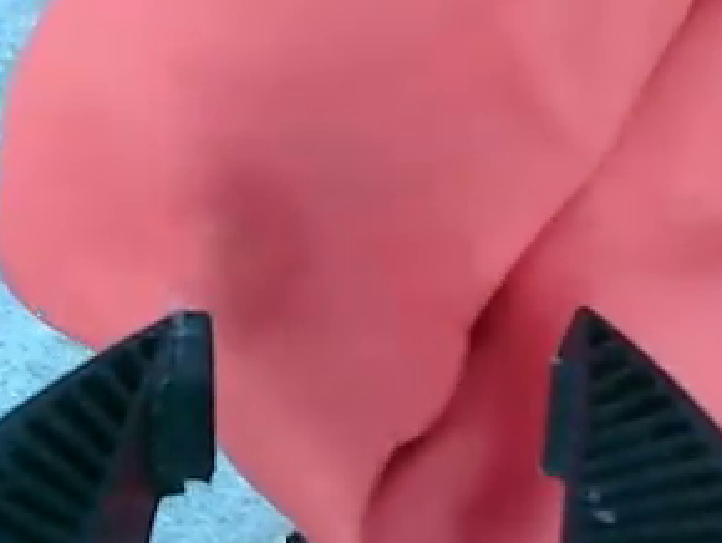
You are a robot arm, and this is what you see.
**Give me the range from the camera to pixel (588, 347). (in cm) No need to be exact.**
About 12 cm from the camera.

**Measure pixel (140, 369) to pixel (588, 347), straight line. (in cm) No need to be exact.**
They're about 5 cm apart.

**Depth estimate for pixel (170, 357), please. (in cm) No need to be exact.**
About 12 cm.

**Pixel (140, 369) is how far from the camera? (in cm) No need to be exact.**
Around 12 cm.

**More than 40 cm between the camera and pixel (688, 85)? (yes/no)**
No

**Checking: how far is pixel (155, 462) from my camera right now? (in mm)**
Close to 119 mm.

